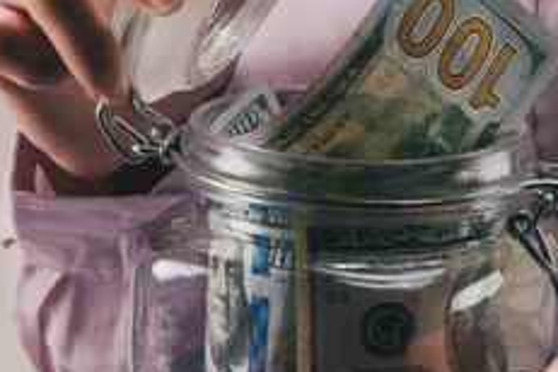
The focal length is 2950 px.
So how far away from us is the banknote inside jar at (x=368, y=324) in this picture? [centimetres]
83.6 cm.
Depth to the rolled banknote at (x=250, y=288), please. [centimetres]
85.1 cm.
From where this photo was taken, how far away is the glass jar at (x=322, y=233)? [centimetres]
83.1 cm.
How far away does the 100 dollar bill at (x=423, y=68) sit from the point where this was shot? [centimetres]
85.6 cm.
